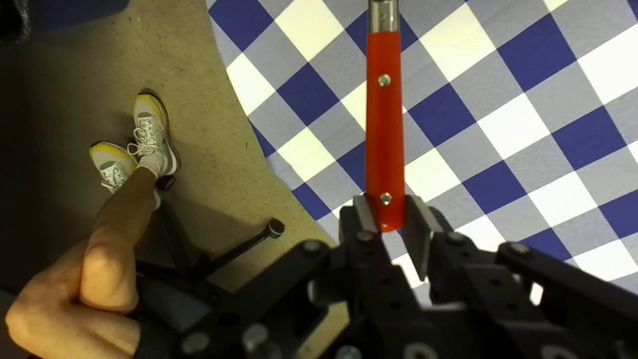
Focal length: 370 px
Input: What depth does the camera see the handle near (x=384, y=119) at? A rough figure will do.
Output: 16 cm
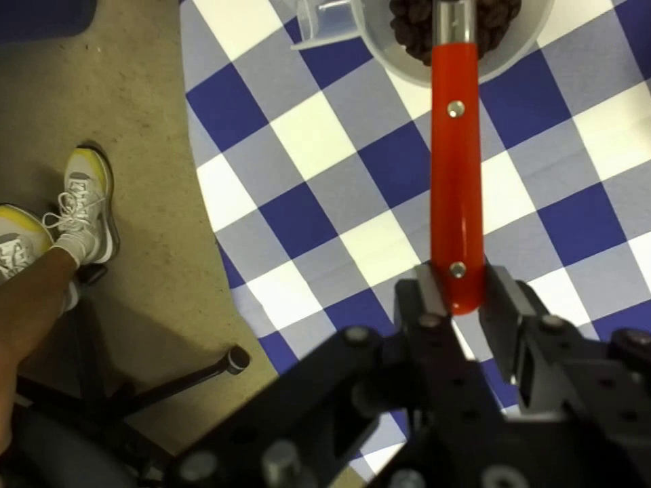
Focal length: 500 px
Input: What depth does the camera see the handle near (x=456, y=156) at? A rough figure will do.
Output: 16 cm
